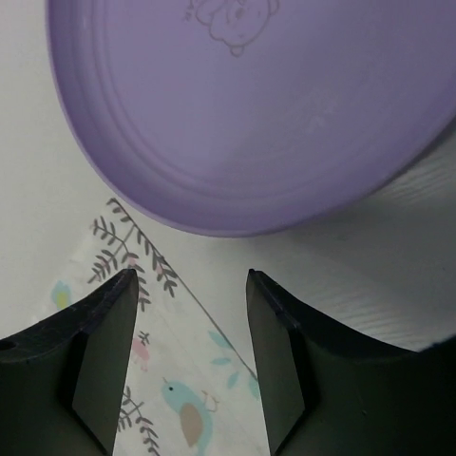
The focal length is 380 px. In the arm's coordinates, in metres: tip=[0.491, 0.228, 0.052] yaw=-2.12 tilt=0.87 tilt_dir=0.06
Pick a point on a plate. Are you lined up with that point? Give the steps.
Plate: pixel (237, 118)
Spot straight below the gripper: (243, 254)
Error right in the picture ≈ -0.002 m
Error up in the picture ≈ 0.065 m
Picture right, in the arm's axes = (cos(yaw), sin(yaw)) = (cos(-2.12), sin(-2.12)) = (-0.522, -0.853)
Picture up, in the arm's axes = (-sin(yaw), cos(yaw)) = (0.853, -0.522)
Move = error right × picture right + error up × picture up = -0.002 × (-0.522, -0.853) + 0.065 × (0.853, -0.522) = (0.056, -0.032) m
Goal = tip + move = (0.491, 0.228) + (0.056, -0.032) = (0.547, 0.196) m
Distance to move = √(0.056² + (-0.032)²) = 0.064 m
Lined up (within 0.02 m)? 0.064 ≥ 0.02, so no
